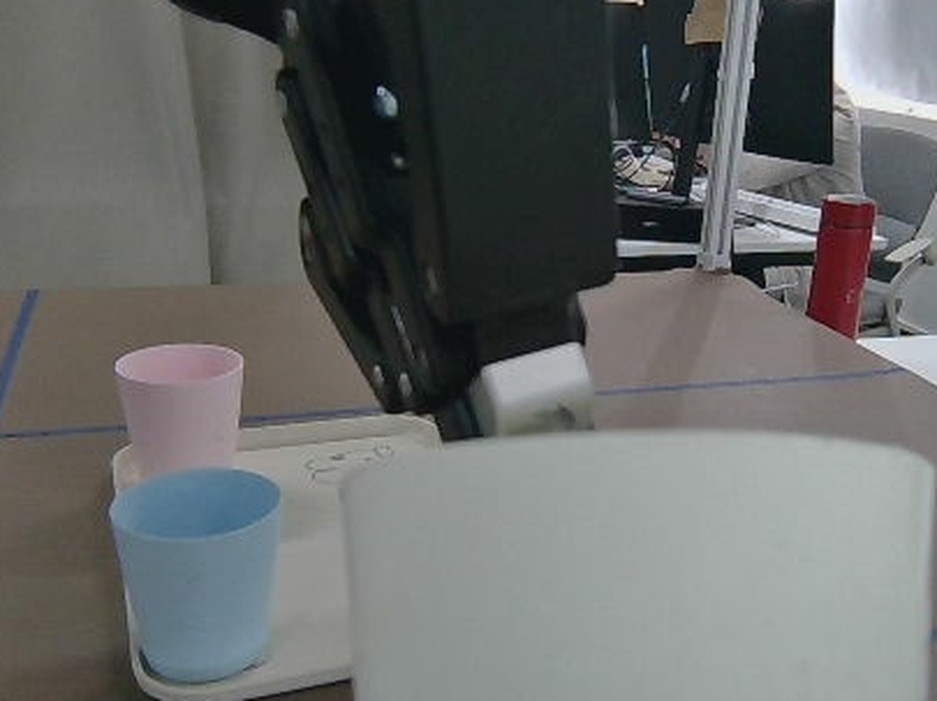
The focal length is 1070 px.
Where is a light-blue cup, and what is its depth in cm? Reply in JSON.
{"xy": [193, 551], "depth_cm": 47.2}
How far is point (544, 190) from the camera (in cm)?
18.5
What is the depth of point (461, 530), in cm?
13.5
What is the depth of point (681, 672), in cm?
13.3
